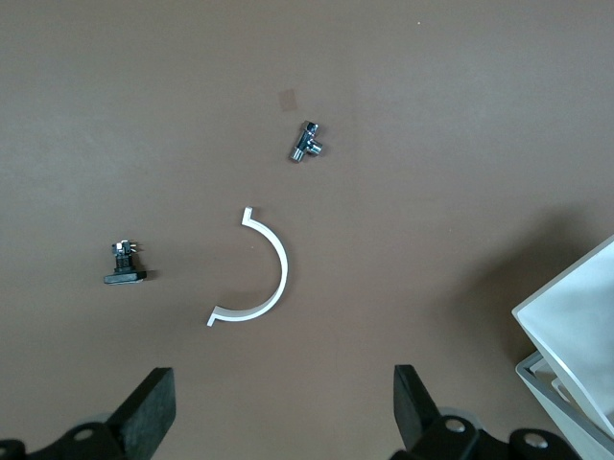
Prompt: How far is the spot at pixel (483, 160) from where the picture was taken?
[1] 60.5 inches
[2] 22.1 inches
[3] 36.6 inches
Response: 2

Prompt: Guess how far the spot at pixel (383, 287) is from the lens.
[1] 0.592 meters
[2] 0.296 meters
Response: 1

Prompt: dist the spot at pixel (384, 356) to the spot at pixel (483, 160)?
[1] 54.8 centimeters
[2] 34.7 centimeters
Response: 2

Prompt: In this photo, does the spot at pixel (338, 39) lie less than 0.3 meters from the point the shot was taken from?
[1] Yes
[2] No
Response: 2

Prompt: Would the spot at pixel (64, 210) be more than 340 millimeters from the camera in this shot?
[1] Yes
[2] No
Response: 1

